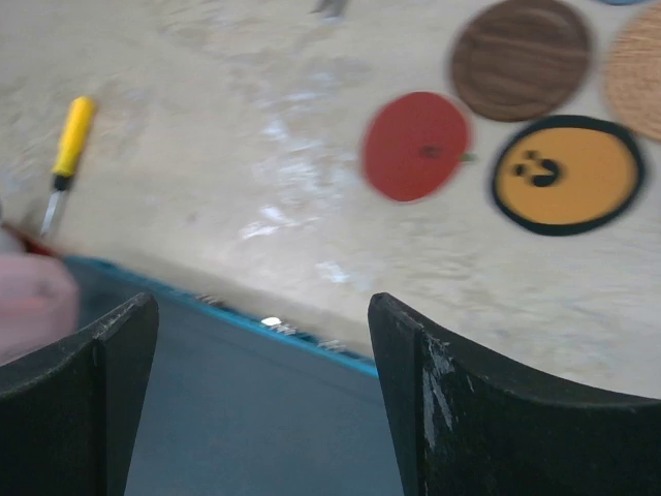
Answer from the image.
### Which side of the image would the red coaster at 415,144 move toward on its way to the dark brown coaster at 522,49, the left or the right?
Right.

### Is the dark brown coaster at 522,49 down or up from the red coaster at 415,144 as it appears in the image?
Up.

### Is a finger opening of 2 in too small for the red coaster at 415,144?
Yes.

